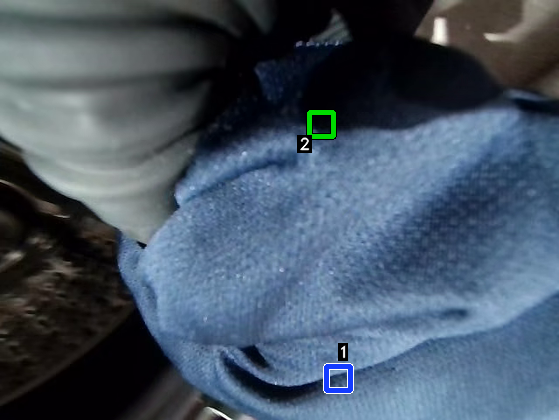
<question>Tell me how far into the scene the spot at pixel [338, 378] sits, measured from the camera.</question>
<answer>Around 68 mm.</answer>
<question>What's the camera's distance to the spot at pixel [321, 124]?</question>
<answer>Around 61 mm.</answer>
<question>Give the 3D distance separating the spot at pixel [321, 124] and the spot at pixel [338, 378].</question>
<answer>Around 60 mm.</answer>
